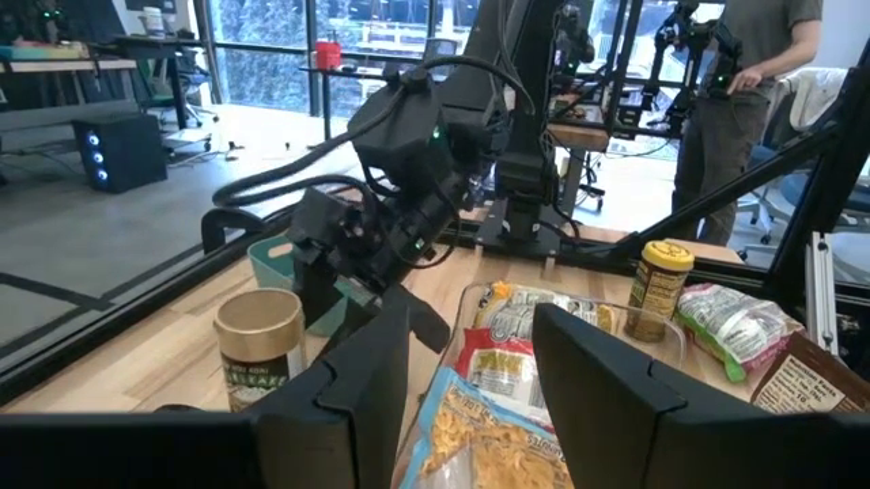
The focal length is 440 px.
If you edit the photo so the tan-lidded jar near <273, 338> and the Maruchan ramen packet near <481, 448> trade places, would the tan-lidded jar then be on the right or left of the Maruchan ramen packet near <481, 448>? Right
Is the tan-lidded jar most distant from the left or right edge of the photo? Right
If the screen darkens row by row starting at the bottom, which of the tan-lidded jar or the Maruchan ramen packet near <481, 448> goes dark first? The Maruchan ramen packet
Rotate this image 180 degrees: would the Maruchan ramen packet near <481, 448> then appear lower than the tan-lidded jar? No
